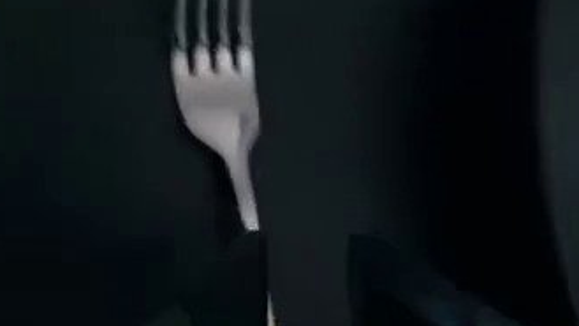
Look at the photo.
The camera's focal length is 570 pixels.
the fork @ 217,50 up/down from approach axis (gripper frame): Up 3.3 cm.
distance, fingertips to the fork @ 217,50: 6.2 cm.
